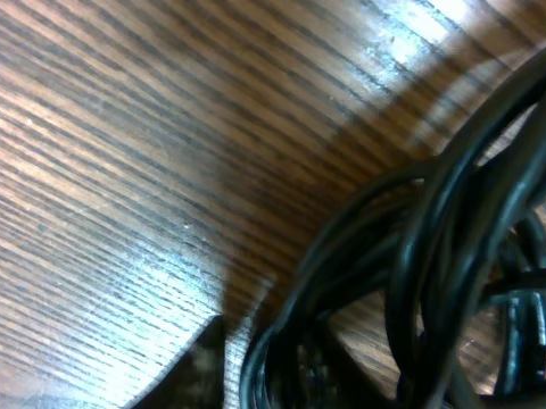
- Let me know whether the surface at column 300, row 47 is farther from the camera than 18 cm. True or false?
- False
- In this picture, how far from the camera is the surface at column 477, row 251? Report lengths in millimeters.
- 63 mm
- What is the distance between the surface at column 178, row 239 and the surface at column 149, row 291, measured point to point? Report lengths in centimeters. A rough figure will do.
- 2 cm
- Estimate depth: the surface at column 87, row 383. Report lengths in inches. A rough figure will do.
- 4 in
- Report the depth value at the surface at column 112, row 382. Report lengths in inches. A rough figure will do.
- 4 in
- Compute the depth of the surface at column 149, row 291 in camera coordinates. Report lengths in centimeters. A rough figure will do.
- 10 cm
